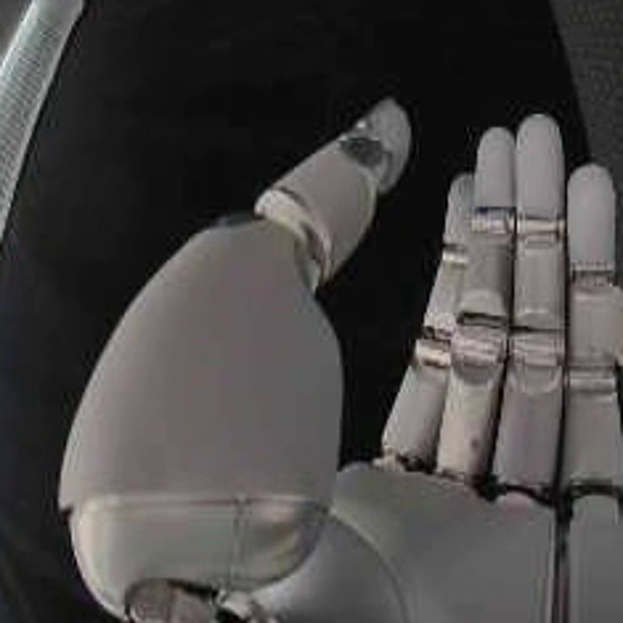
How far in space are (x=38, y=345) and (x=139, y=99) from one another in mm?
645

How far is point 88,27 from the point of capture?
1.146 metres

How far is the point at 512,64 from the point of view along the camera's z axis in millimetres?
538

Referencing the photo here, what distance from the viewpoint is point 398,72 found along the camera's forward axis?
646mm

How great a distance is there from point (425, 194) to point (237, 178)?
387 millimetres

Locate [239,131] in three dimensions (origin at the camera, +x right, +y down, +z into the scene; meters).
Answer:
(-0.165, -0.314, 0.761)

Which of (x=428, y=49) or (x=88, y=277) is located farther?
(x=88, y=277)

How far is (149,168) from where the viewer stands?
0.852m

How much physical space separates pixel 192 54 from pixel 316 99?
0.429 metres

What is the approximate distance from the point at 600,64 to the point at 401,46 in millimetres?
511

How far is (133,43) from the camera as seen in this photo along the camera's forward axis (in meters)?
0.988

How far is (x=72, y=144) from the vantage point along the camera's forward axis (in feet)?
3.352

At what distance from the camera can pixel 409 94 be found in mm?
632

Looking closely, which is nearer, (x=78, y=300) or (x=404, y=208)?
(x=404, y=208)

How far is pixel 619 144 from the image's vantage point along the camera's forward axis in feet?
0.707

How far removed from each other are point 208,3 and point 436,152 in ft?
2.543

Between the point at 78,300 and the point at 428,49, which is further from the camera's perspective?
the point at 78,300

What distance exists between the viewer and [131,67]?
0.967 meters

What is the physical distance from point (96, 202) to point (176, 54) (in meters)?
0.398

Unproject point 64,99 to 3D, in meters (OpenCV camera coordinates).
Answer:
(-0.945, -0.594, 1.106)

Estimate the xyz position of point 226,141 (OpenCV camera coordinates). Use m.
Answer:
(-0.195, -0.298, 0.770)
